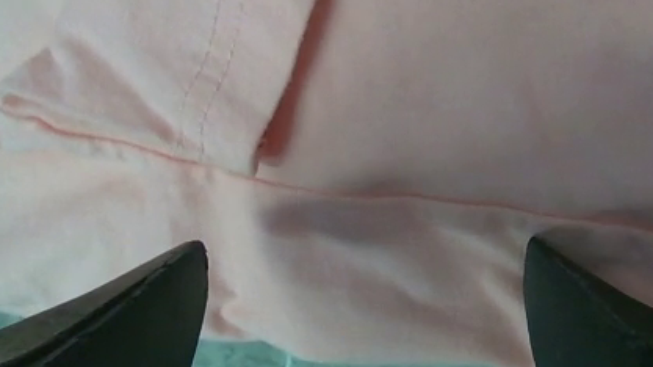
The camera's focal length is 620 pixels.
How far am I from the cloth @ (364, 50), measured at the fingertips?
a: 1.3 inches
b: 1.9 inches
b
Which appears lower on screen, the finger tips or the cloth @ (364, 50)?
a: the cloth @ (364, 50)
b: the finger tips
b
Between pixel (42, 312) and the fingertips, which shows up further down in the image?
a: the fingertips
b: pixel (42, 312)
b
